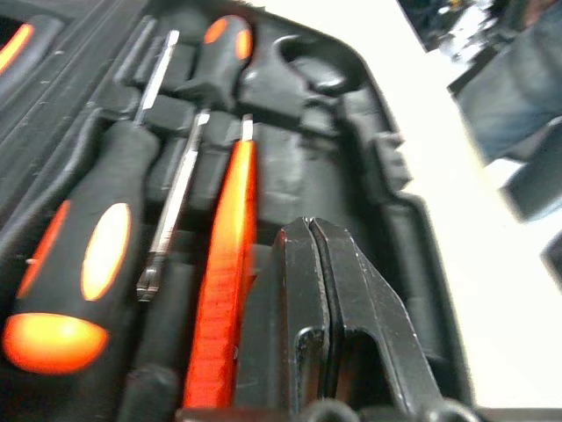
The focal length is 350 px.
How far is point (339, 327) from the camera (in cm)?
5.9
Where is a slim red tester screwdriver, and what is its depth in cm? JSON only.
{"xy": [223, 264], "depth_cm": 10.1}
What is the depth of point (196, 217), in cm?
12.0
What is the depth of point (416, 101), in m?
0.275
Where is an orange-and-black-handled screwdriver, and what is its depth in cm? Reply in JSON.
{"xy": [80, 264], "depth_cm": 8.6}
